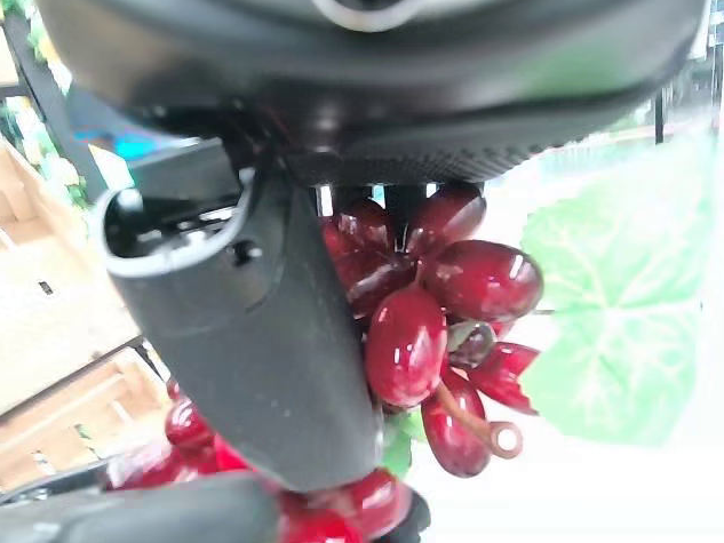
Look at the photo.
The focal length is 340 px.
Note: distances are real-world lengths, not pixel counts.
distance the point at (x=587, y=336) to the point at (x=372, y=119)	2.8 inches
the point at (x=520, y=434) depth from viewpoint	3.5 inches
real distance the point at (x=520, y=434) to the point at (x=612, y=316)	1.5 inches
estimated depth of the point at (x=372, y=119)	2.0 inches
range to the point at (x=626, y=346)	3.1 inches
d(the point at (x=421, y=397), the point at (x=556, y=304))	1.6 inches
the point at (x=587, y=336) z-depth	3.2 inches
